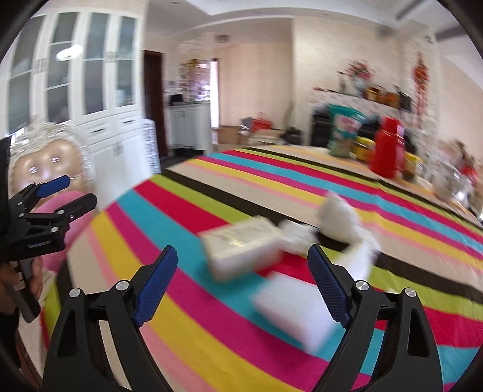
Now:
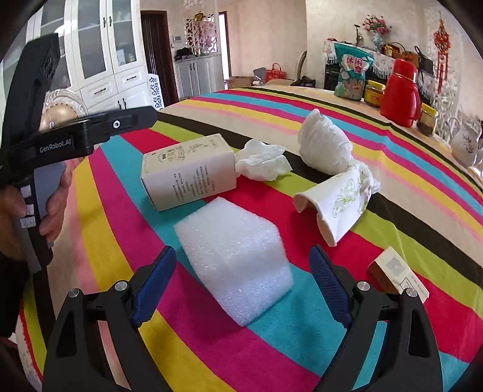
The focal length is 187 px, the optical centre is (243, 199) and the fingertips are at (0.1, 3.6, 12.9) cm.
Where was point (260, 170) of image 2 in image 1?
[299, 248]
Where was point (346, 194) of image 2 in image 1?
[360, 262]
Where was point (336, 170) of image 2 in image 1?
[349, 240]
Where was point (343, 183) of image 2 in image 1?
[356, 254]
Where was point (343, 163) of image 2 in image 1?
[354, 234]
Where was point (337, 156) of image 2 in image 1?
[350, 230]
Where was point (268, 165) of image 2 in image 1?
[305, 243]
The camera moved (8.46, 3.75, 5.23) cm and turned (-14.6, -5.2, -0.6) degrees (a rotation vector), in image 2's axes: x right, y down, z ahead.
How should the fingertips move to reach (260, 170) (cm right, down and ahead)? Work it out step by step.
In image 1: (299, 248)
Lens distortion: small
Corrected for the turn = (299, 248) rotated by (14.6, 5.2, 0.6) degrees = (316, 201)
Shift in x = 316 - 260 = 56 px
Pixels from centre = 316 - 243 = 73 px
Depth = (focal length × move right - pixels from centre × move ahead) / shift = (187 × 8.46 - 73 × 5.23) / 56 = (1582.02 - 381.79) / 56 = 1200.23 / 56 = 21.4 cm
Right of the camera = (x - centre x) × depth / focal length = (260 - 243) × 21.4 / 187 = 1.9 cm
Down from the camera = (y - centre y) × depth / focal length = (170 - 199) × 21.4 / 187 = -3.3 cm
Offset = (right, down, depth) - fingertips = (1.9, -3.3, 21.4) - (0.1, 3.6, 12.9) = (1.8, -6.9, 8.5) cm
Would closing now pinch that exact spot? no
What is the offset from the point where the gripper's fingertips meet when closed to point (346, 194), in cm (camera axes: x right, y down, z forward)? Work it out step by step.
In image 1: (360, 262)
Lens distortion: too large to triangulate
Depth by eye ≈ 15.3 cm
Right of the camera ≈ 9.5 cm
Down from the camera ≈ -0.5 cm
Offset = (right, down, depth) - fingertips = (9.5, -0.5, 15.3) - (0.1, 3.6, 12.9) = (9.4, -4.1, 2.4) cm
Would closing now pinch that exact spot? no
